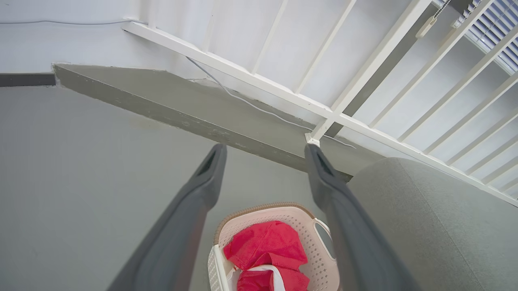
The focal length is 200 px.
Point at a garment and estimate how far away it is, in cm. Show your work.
Location: (265, 245)
Opposite edges: (225, 256), (306, 256)
Size in the image = 306 - 225 = 81 px
Physical size: about 20.4 cm
Depth = focal length * physical size / size in the image = 200 * 20.4 / 81 = 50.4 cm
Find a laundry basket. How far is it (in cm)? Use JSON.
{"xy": [288, 212], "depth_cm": 53.7}
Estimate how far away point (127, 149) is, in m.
0.599
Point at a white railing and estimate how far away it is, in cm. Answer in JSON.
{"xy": [146, 31], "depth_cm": 66.6}
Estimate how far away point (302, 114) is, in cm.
111.9
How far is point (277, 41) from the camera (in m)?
0.909
